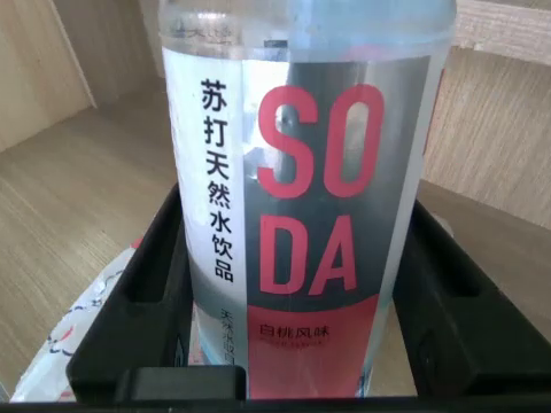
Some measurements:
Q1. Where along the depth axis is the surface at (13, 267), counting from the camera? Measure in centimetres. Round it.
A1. 42 centimetres.

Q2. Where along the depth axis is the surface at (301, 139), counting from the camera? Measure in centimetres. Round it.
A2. 6 centimetres.

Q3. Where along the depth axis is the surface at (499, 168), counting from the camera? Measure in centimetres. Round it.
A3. 44 centimetres.

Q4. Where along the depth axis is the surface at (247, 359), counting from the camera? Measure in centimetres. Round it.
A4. 9 centimetres.

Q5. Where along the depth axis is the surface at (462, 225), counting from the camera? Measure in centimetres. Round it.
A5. 46 centimetres.

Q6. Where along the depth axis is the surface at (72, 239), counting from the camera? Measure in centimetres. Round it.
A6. 45 centimetres.

